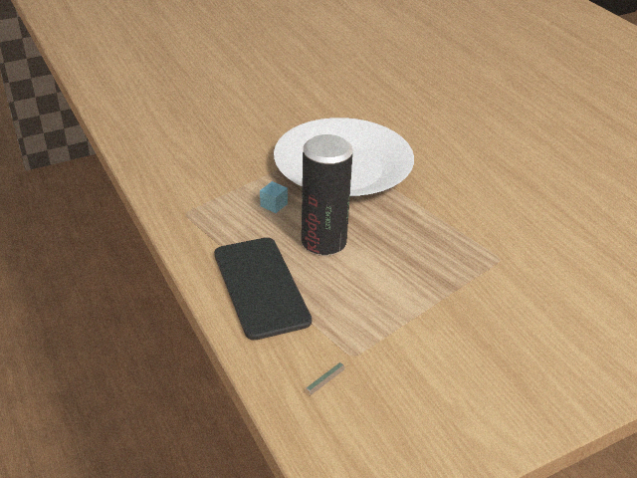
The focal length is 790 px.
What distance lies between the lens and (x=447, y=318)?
831mm

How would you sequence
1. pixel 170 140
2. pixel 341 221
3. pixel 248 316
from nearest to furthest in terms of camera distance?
pixel 248 316 → pixel 341 221 → pixel 170 140

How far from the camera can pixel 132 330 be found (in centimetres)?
176.9

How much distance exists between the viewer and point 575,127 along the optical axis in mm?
1135

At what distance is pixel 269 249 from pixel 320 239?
0.061 meters

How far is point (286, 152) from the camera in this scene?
3.389ft

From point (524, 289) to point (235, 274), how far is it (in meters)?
0.317

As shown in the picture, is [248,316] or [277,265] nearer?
[248,316]

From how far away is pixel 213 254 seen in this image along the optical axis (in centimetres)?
89.9

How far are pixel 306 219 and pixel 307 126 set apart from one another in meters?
0.237

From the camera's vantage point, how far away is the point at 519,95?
3.954ft

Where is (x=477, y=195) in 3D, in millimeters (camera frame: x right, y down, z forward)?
(201, -55, 1001)

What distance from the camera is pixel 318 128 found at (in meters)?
1.079

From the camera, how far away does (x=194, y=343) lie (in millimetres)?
1744

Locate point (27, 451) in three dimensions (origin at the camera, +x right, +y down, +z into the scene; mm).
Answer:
(-558, 408, 1516)

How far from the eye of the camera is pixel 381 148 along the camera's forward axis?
106.0cm

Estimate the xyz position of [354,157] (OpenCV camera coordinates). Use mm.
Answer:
(48, -108, 1051)

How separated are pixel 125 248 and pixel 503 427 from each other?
142.6cm

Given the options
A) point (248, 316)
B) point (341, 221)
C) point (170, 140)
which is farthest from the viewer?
point (170, 140)

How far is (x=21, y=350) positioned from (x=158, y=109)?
32.49 inches

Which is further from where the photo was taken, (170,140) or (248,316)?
(170,140)

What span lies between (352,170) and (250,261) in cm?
22.3
